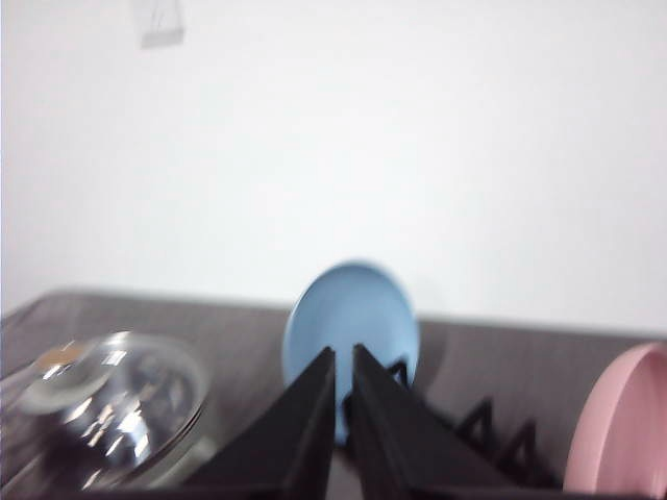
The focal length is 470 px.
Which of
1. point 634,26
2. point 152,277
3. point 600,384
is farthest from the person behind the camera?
point 152,277

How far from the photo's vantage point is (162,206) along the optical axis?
921 mm

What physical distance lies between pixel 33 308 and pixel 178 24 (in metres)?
0.625

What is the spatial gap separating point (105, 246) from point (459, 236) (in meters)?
0.735

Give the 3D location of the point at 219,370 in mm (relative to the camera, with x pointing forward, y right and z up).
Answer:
(704, -184, -182)

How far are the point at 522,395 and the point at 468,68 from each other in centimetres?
43.9

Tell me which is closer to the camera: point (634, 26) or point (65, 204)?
point (634, 26)

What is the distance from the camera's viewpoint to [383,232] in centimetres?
79.0

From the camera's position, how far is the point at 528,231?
0.705 m

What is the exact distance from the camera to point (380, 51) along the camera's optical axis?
67.6 cm

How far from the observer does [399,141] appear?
71.7 cm

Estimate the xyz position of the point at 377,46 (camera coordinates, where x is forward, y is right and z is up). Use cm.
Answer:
(67.5, 5.0, 28.9)

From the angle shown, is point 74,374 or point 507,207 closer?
point 74,374

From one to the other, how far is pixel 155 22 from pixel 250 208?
0.338 meters

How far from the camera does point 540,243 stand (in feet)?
2.314

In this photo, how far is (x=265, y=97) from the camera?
2.496 ft

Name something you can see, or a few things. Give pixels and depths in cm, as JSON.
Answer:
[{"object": "blue plate", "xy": [349, 328], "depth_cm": 56.9}, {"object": "pink plate", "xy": [620, 427], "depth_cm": 38.2}]

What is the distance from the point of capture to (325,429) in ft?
0.294
